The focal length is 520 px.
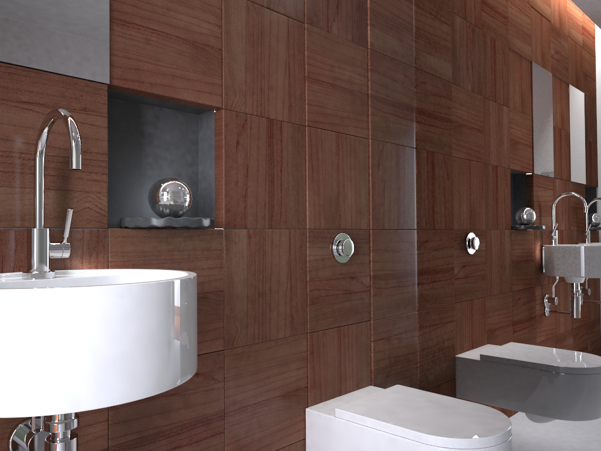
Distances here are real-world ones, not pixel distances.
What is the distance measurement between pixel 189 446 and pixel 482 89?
149 centimetres

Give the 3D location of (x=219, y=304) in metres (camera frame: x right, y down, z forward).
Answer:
(-0.21, 0.21, 1.36)

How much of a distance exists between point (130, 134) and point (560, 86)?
1326mm

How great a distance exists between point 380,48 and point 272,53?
54 centimetres

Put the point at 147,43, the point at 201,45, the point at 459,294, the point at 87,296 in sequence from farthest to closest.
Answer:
the point at 459,294
the point at 201,45
the point at 147,43
the point at 87,296

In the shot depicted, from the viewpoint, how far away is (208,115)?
143cm

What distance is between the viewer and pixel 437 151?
197 centimetres

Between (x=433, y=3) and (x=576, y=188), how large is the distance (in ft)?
2.91

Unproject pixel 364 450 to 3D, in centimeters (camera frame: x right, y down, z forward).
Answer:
(17, 61, 142)

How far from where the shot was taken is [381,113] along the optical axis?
73.7 inches

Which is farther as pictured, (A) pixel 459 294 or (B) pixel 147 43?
(A) pixel 459 294

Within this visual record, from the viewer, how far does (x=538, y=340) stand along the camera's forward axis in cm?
171

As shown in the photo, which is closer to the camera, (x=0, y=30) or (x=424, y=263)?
(x=0, y=30)

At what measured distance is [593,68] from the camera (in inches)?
62.9

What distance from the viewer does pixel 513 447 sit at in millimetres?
1760

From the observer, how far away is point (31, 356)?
678 millimetres

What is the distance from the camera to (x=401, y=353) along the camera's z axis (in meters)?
1.94

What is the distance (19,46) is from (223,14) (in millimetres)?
546

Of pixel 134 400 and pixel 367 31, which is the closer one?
pixel 134 400

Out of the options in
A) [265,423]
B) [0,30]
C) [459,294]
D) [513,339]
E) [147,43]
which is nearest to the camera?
[0,30]

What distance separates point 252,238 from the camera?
1440 mm

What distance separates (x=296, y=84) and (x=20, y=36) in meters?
0.77

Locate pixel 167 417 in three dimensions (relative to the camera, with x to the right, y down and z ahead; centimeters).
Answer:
(-32, 46, 124)
